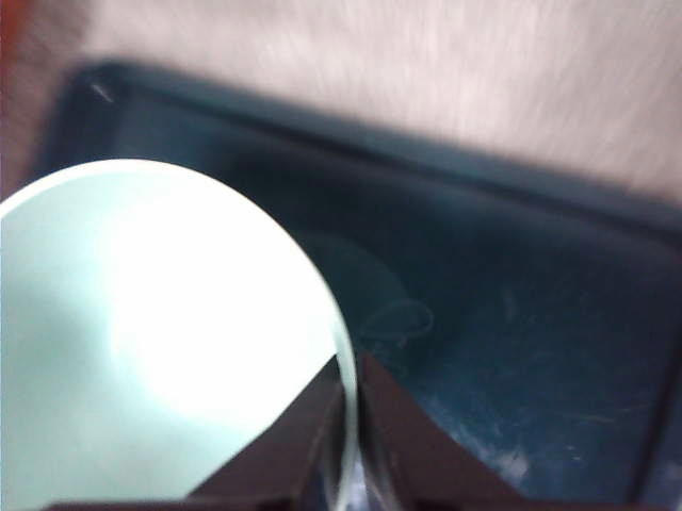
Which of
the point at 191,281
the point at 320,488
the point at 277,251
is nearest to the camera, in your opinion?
the point at 320,488

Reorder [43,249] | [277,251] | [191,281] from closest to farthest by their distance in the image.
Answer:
[277,251] < [43,249] < [191,281]

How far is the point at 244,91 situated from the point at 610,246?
0.481 ft

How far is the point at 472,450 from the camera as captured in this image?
0.163 meters

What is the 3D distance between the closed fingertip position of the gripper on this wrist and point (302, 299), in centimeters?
3.6

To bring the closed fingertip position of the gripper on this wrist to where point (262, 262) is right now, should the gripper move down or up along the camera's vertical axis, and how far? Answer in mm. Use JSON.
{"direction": "up", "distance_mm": 27}

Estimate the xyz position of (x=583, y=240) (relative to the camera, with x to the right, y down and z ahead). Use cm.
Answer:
(7.8, -0.5, 16.1)

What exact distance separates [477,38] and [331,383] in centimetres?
13.9

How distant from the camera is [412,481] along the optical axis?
7.0 centimetres

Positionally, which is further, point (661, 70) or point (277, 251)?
point (661, 70)

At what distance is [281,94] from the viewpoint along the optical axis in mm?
191

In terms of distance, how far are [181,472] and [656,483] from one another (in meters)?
0.150

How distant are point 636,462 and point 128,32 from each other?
0.254 meters

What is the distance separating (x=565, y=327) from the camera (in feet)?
0.525

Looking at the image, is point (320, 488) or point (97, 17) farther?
point (97, 17)

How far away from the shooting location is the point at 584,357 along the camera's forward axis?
158mm

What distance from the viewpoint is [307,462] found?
0.246 feet

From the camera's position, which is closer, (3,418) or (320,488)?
(320,488)

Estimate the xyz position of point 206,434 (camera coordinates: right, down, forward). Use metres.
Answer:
(-0.048, 0.061, 0.162)

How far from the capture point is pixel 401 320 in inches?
6.79

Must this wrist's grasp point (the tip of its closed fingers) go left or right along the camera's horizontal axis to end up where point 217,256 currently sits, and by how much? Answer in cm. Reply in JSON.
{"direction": "left", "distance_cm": 4.4}

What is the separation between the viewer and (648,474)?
150 millimetres

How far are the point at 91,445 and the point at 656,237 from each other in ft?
0.637

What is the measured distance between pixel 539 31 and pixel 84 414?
0.204 meters

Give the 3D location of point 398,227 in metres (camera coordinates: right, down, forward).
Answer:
(0.018, -0.010, 0.175)

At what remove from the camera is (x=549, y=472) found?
0.158 metres

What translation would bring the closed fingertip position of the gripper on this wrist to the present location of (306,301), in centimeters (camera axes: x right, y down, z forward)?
(-1.4, -1.5, 2.7)
